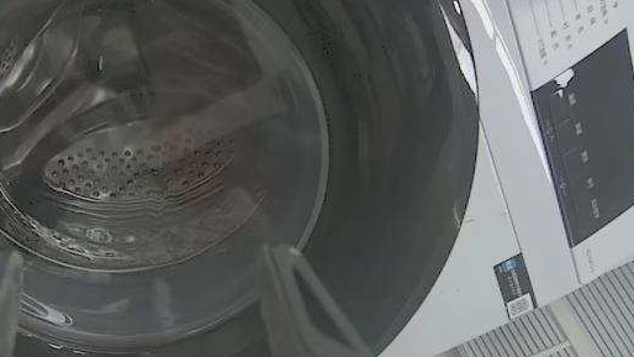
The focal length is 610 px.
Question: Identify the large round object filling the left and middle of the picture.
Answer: It is the round glass door of a front-loading washing machine.

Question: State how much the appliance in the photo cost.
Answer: Can't tell from the photo

Question: Quick one: how much further out is the spot at pixel (491, 140) than the spot at pixel (333, 100)? In meters, please. Leave out the unit.
Answer: 0.072

Question: Answer this for the image: the spot at pixel (38, 294) closer to the camera than the spot at pixel (603, 220)?
Answer: yep

Question: How far away from the viewer does the black display panel at (592, 135) sit? In meters, please. Leave out the unit.
Answer: 0.540

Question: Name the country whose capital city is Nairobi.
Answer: Kenya

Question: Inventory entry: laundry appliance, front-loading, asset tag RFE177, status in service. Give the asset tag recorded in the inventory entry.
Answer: The asset tag is RFE177.

Question: From the camera's point of view, is the spot at pixel (312, 213) more than 0.2 m away?
Answer: yep

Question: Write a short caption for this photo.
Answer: Gripper facing a washing machine door

